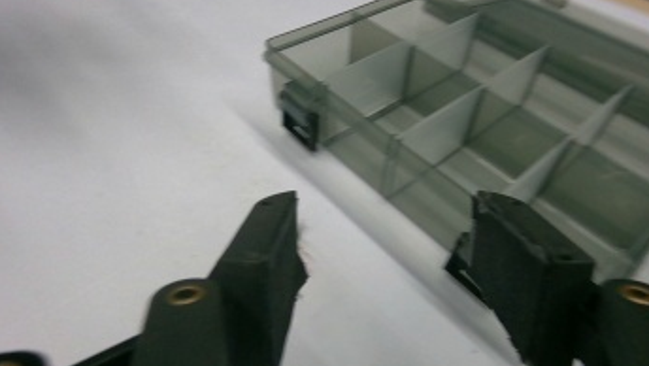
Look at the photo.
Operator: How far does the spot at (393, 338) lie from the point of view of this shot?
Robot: Roughly 0.158 metres from the viewpoint.
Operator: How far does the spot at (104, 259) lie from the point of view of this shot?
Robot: Roughly 0.181 metres from the viewpoint.
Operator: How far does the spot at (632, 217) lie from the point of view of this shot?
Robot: Roughly 0.169 metres from the viewpoint.
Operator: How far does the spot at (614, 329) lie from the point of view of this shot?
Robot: Roughly 0.056 metres from the viewpoint.
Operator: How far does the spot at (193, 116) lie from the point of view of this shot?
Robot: Roughly 0.245 metres from the viewpoint.
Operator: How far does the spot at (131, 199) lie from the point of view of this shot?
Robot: Roughly 0.203 metres from the viewpoint.
